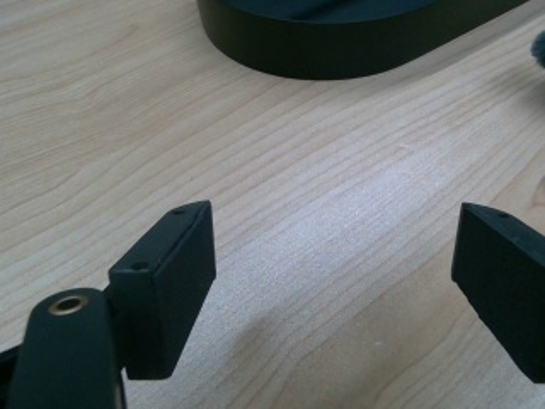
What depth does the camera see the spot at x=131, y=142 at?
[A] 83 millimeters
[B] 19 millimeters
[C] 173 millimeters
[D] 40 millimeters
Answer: C
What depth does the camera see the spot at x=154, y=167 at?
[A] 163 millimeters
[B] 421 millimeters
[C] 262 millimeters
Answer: A
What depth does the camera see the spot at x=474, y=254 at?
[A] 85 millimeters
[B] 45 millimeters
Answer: A
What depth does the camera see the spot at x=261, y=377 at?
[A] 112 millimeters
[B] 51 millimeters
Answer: A
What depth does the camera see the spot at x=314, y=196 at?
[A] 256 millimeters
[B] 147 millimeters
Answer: B
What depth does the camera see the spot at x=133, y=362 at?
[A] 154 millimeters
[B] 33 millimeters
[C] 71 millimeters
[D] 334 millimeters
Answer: C
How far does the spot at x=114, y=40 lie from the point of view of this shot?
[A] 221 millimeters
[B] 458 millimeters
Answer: A
